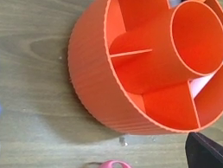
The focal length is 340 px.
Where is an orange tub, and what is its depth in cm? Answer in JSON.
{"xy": [94, 59], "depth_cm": 26.8}
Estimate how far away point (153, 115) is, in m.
0.34
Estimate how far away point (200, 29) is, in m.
0.30
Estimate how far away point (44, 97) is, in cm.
32.4
